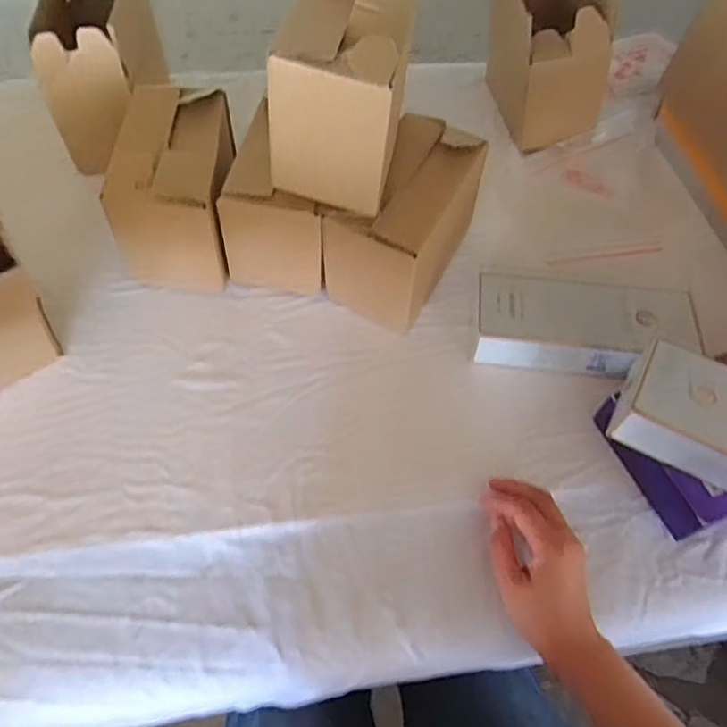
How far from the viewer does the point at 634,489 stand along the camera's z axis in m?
0.521

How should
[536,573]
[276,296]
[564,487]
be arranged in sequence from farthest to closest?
[276,296] → [564,487] → [536,573]

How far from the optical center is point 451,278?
65.2 cm

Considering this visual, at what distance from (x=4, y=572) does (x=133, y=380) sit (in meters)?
0.190

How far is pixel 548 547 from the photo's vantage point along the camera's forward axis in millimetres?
438

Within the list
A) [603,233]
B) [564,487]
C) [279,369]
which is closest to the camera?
[564,487]

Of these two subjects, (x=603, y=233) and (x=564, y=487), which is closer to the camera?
(x=564, y=487)

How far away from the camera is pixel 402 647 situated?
1.487ft

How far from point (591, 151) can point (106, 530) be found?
0.681 m

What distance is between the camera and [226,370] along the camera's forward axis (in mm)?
574

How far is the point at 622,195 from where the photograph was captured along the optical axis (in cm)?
72.7

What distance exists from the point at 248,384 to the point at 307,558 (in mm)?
175

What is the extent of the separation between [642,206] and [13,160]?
871mm

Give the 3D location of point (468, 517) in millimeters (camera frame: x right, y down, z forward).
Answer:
(89, 130, 498)

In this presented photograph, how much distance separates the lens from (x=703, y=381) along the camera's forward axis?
1.501 ft

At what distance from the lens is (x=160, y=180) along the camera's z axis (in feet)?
1.740

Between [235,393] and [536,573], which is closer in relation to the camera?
[536,573]

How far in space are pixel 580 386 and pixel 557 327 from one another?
0.063 m

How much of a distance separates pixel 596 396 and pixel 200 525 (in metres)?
0.380

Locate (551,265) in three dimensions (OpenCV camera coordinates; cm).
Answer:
(20.5, -10.7, 64.4)

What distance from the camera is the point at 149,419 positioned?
0.541 m

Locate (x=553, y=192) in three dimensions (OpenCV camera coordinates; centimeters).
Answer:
(24.0, -21.6, 74.5)

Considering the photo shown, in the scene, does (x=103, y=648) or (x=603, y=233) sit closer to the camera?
(x=103, y=648)
